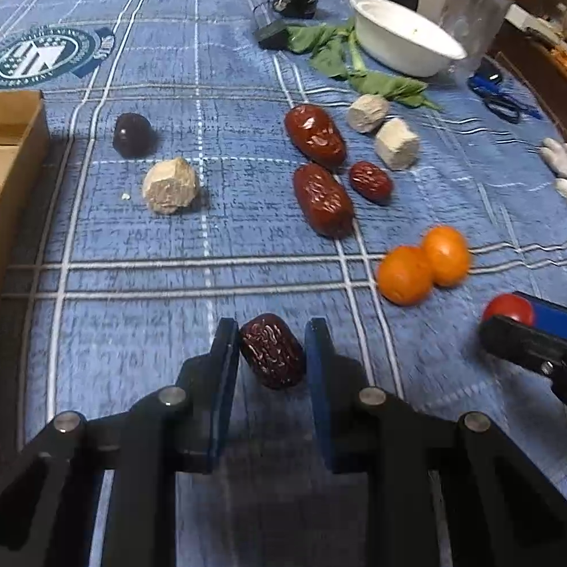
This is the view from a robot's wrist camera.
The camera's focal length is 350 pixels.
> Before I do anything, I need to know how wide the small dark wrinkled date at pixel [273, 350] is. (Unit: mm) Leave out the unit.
18
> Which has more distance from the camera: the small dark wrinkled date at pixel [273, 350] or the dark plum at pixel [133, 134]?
dark plum
